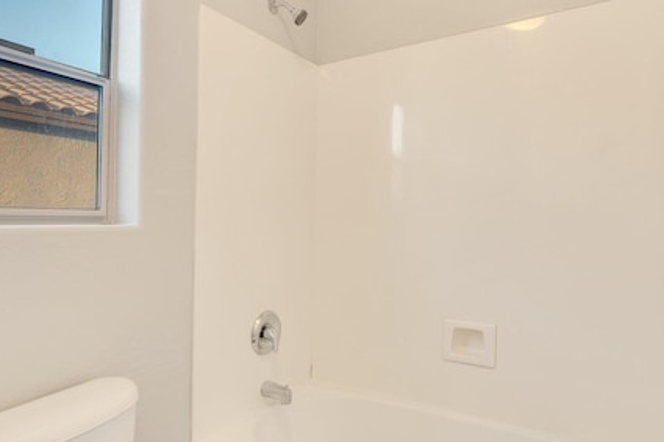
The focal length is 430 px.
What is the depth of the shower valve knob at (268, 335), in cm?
172.3
